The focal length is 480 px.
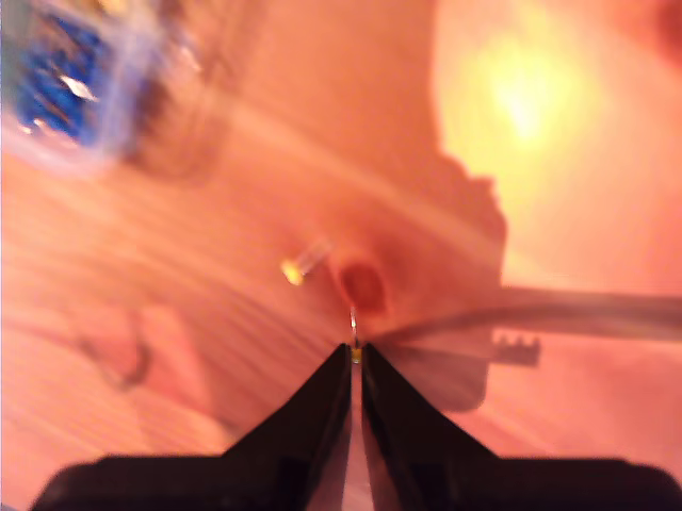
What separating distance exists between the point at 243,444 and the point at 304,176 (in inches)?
2.46

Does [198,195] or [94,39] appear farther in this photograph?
[198,195]

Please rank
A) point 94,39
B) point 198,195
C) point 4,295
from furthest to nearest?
point 4,295 > point 198,195 > point 94,39

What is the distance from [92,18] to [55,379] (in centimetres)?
11.1

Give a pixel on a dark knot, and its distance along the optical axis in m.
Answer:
(362,285), 0.127 m

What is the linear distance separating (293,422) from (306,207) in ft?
0.17

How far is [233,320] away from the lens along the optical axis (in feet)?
0.45

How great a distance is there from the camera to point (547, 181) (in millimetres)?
110

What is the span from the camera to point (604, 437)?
0.448 ft

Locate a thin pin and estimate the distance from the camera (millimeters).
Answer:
(354, 333), 133 millimeters

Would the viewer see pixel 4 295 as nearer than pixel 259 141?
No

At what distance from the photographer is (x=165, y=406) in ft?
0.50

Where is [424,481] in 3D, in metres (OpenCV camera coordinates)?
(0.010, 0.030, 0.065)

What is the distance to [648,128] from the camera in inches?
4.04

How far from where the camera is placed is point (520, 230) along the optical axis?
0.12m

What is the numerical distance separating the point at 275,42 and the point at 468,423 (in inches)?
4.47

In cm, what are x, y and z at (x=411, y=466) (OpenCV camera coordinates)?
(1.0, 3.2, 7.3)

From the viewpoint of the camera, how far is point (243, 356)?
0.14m

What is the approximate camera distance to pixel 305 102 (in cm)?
11.0
